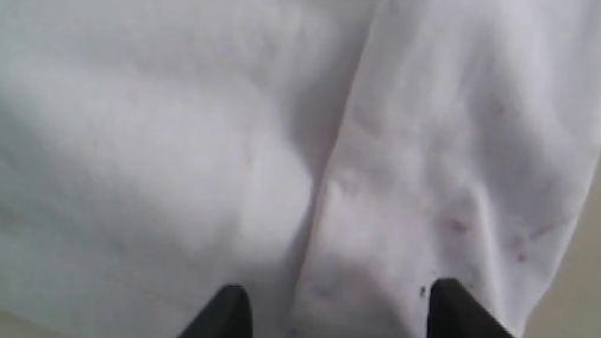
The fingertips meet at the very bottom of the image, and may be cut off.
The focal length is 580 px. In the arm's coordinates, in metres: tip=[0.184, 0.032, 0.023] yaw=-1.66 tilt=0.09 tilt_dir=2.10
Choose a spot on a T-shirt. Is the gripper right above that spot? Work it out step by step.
T-shirt: at (364, 325)
Going straight down, the gripper lands at: (350, 273)
Offset right in the image ≈ 0.003 m
Offset up in the image ≈ -0.014 m
Image right, in the arm's axes = (cos(yaw), sin(yaw)) = (cos(-1.66), sin(-1.66)) = (-0.089, -0.996)
Image up, in the arm's axes = (-sin(yaw), cos(yaw)) = (0.996, -0.089)
Move = offset right * image right + offset up * image up = 0.003 * (-0.089, -0.996) + (-0.014) * (0.996, -0.089) = (-0.014, -0.002) m
New position = tip + move = (0.184, 0.032) + (-0.014, -0.002) = (0.170, 0.030) m
Distance to move = sqrt((-0.014)^2 + (-0.002)^2) = 0.014 m
Lined up (within 0.02 m)? 0.014 < 0.02, so yes
